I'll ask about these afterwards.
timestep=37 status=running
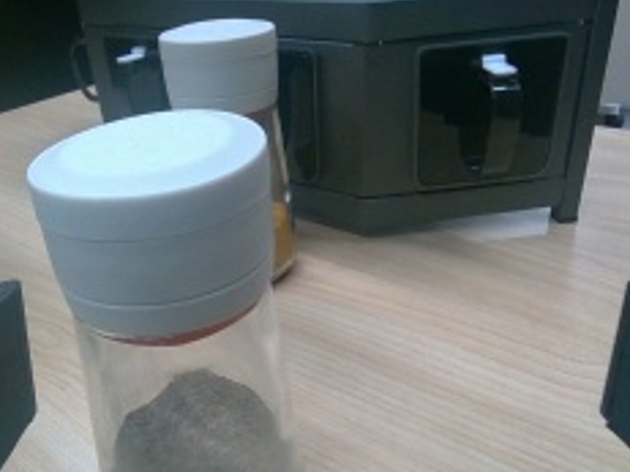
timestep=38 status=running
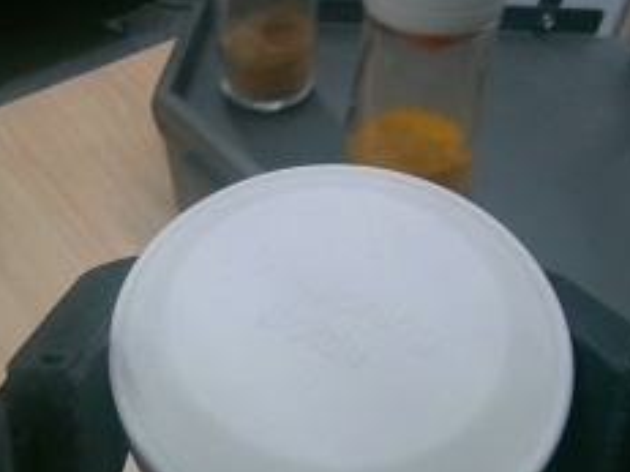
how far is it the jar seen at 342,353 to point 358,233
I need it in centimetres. Roughly 2.1 centimetres in a straight line.
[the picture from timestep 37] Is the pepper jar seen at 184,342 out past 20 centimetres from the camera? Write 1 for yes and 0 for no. 0
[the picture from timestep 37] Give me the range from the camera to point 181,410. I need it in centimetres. The depth is 15.6 centimetres.
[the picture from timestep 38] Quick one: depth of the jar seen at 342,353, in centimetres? Maybe 7.7 centimetres.
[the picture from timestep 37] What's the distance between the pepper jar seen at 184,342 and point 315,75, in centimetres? Around 25.0 centimetres, point to point.
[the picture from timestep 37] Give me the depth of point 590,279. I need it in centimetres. Its depth is about 34.9 centimetres.
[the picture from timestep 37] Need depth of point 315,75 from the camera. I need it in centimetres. I'd say 36.2 centimetres.
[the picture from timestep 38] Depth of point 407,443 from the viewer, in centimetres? I'd say 6.9 centimetres.
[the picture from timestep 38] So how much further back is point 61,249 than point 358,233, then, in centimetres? 42.0 centimetres more distance.
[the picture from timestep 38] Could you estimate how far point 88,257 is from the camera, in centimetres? The camera is 50.5 centimetres from point 88,257.
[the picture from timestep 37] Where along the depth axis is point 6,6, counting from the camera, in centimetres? That's 114.2 centimetres.
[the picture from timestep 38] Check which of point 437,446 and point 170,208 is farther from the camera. point 170,208
